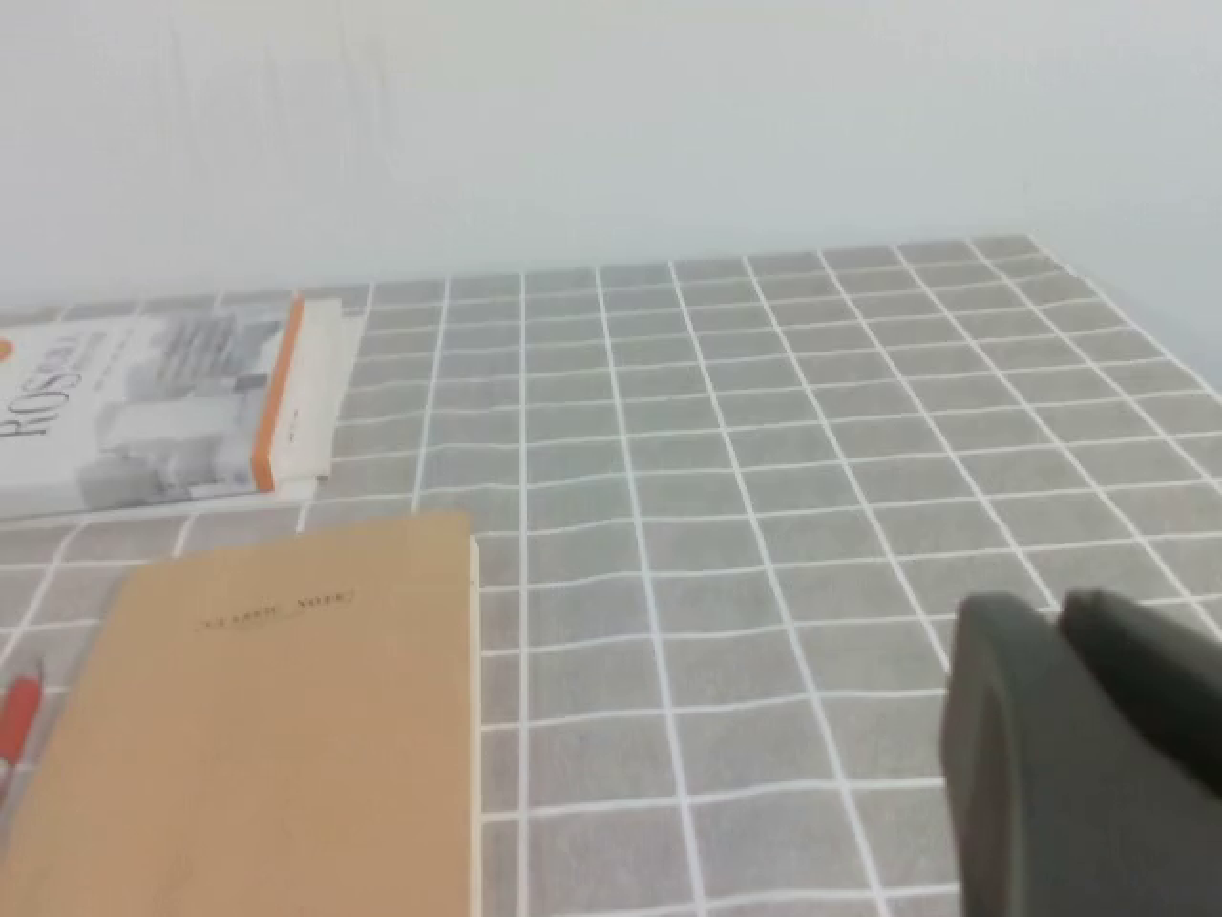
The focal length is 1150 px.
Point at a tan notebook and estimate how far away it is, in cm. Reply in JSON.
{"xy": [264, 746], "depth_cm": 35.6}
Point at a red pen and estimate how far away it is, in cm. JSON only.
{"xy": [31, 696], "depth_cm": 39.4}
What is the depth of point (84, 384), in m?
0.575
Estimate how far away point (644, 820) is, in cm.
33.3
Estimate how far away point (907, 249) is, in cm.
73.0
